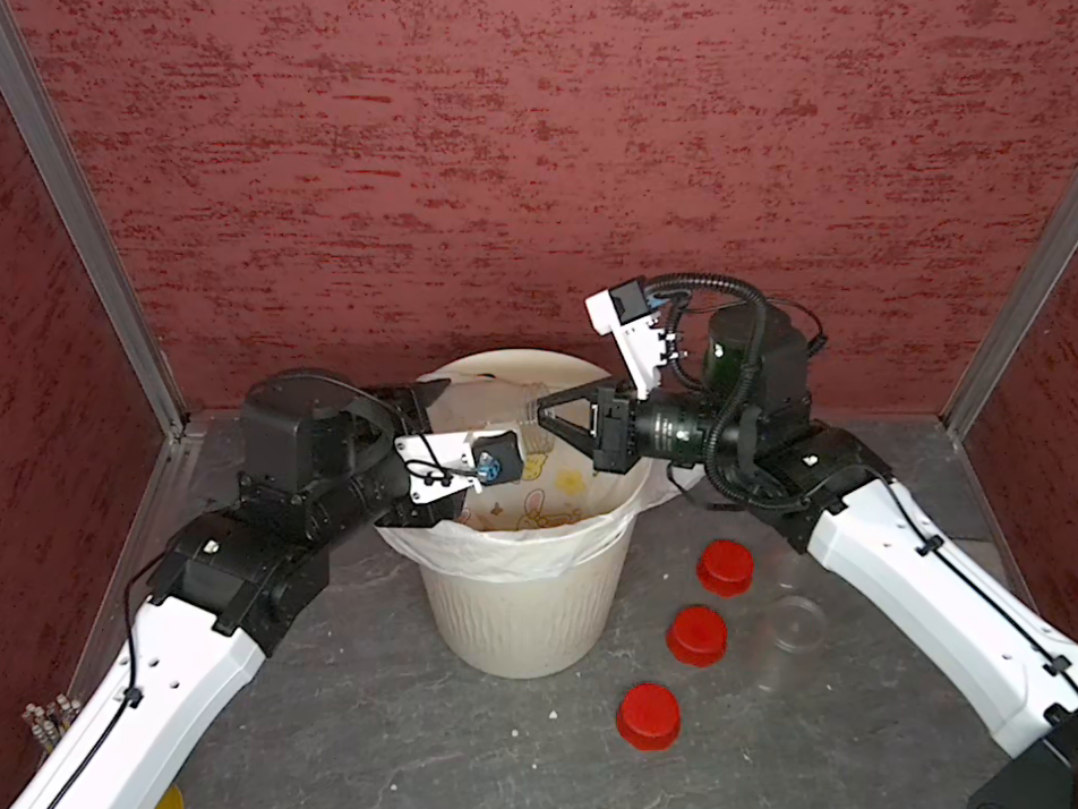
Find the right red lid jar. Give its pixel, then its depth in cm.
(763, 636), 100.7 cm
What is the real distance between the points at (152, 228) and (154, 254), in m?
0.037
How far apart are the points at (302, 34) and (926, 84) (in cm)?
66.5
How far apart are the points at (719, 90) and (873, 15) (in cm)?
16.1
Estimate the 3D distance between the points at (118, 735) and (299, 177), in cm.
73.8
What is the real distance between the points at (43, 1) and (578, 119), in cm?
55.7
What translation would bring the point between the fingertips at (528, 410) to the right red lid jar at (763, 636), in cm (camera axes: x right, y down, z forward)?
28.9, 24.6, 30.2
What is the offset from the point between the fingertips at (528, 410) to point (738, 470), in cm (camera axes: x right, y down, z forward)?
15.2, 5.5, -11.6
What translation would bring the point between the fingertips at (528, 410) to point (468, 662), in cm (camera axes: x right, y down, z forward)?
-7.2, 27.1, 26.8
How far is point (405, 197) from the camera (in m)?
0.985
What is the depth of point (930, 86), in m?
0.888
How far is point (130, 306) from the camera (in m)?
1.099
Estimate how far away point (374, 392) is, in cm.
62.8
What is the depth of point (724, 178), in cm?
96.3
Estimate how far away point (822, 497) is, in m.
0.550
